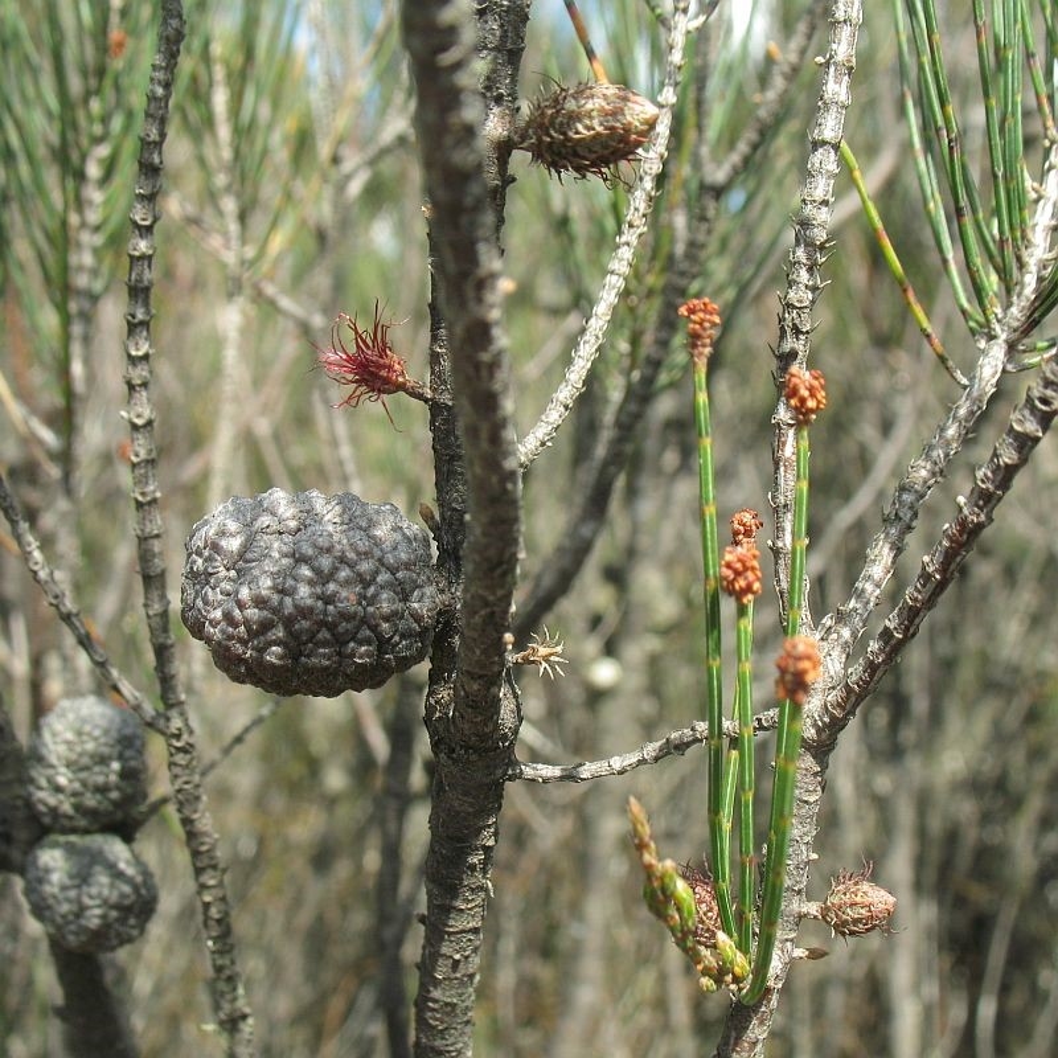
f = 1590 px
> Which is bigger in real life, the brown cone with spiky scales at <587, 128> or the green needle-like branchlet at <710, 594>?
green needle-like branchlet
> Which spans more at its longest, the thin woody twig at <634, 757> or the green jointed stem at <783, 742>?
green jointed stem
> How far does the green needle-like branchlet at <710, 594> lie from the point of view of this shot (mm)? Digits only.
154
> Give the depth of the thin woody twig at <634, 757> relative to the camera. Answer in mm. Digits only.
164
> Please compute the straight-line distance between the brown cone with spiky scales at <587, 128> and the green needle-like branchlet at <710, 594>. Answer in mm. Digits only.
48
